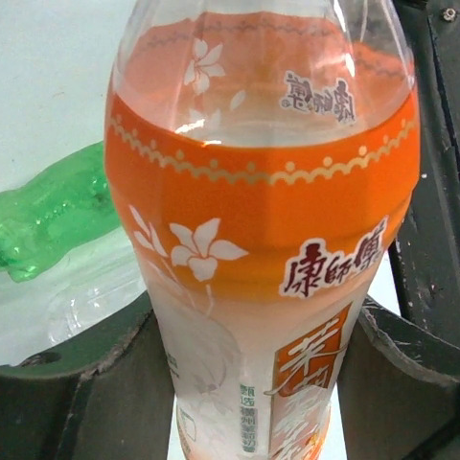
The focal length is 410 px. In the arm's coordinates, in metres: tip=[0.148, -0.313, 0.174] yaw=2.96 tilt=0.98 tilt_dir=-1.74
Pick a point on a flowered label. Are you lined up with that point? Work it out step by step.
Flowered label: pixel (321, 268)
Spot straight below the gripper: (259, 279)
Offset right in the image ≈ 0.014 m
Offset up in the image ≈ 0.003 m
Image right, in the arm's axes = (cos(yaw), sin(yaw)) = (cos(2.96), sin(2.96)) = (-0.984, 0.181)
Image up, in the arm's axes = (-sin(yaw), cos(yaw)) = (-0.181, -0.984)
Move = offset right × image right + offset up × image up = 0.014 × (-0.984, 0.181) + 0.003 × (-0.181, -0.984) = (-0.014, 0.000) m
Goal = tip + move = (0.148, -0.313) + (-0.014, 0.000) = (0.134, -0.313) m
Distance to move = √((-0.014)² + 0.000²) = 0.014 m
Lined up (within 0.02 m)? 0.014 < 0.02, so yes
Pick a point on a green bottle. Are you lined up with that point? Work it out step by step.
Green bottle: pixel (38, 219)
Spot straight below the gripper: (259, 279)
Offset right in the image ≈ -0.148 m
Offset up in the image ≈ 0.037 m
Image right, in the arm's axes = (cos(yaw), sin(yaw)) = (cos(2.96), sin(2.96)) = (-0.984, 0.181)
Image up, in the arm's axes = (-sin(yaw), cos(yaw)) = (-0.181, -0.984)
Move = offset right × image right + offset up × image up = -0.148 × (-0.984, 0.181) + 0.037 × (-0.181, -0.984) = (0.139, -0.063) m
Goal = tip + move = (0.148, -0.313) + (0.139, -0.063) = (0.287, -0.376) m
Distance to move = √(0.139² + (-0.063)²) = 0.153 m
Lined up (within 0.02 m)? 0.153 ≥ 0.02, so no
